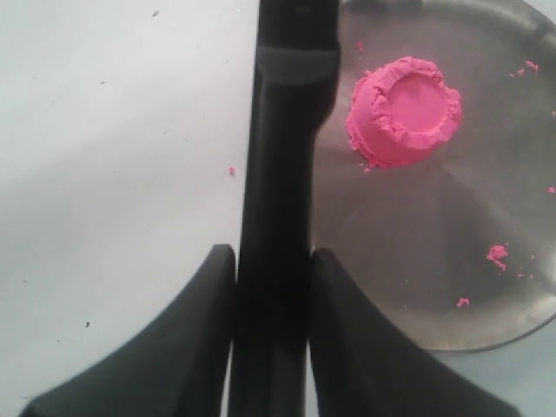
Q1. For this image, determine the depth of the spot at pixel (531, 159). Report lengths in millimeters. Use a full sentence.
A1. In camera coordinates, the spot at pixel (531, 159) has a depth of 336 mm.

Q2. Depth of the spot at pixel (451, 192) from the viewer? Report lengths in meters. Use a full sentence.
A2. Relative to the camera, the spot at pixel (451, 192) sits at a depth of 0.327 m.

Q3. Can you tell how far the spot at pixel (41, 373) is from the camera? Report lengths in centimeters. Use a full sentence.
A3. From where the picture was taken, the spot at pixel (41, 373) is about 29.0 cm away.

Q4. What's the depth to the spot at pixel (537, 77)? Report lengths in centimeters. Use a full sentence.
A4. Looking through the camera, the spot at pixel (537, 77) is about 34.7 cm away.

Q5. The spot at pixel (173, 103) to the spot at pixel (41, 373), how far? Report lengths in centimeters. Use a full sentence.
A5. The estimated distance from the spot at pixel (41, 373) to the spot at pixel (173, 103) is 20.8 cm.

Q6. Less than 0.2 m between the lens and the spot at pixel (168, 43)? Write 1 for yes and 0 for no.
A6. 0

